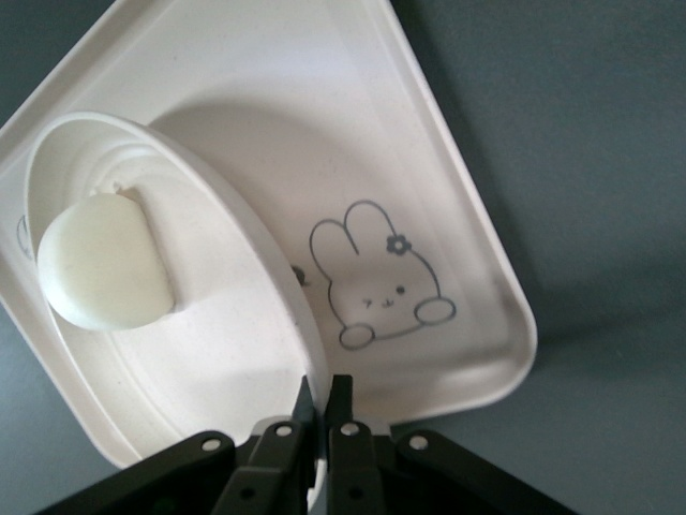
[request] Which one is farther, camera-wise: the spot at pixel <116, 498> or the spot at pixel <249, 157>? Reply in plain English.
[reply] As for the spot at pixel <116, 498> and the spot at pixel <249, 157>, the farther away is the spot at pixel <249, 157>.
[request] Work out how far the spot at pixel <317, 71> is from the camera's viewpoint. A rough figure will do. Reply in plain English.
[reply] From the viewpoint of this photo, the spot at pixel <317, 71> is 17 centimeters away.
[request] Which is farther from the spot the photo was taken from, the spot at pixel <5, 293> or the spot at pixel <334, 266>? Reply in plain English.
[reply] Ranking the spot at pixel <5, 293> and the spot at pixel <334, 266> by depth, the farther comes out as the spot at pixel <5, 293>.
[request] Compute the depth of the spot at pixel <357, 201> in camera coordinates. A rough figure will do. Reply in plain English.
[reply] Relative to the camera, the spot at pixel <357, 201> sits at a depth of 18 centimeters.
[request] How far is the spot at pixel <563, 283> from me, looking through this camera? A rough figure will do. Reply in plain English.
[reply] In camera coordinates, the spot at pixel <563, 283> has a depth of 16 centimeters.
[request] What distance is there between the spot at pixel <249, 157> and the spot at pixel <334, 266>? A rough figure will do. Reply in plain English.
[reply] From the spot at pixel <249, 157> to the spot at pixel <334, 266> it is 6 centimeters.
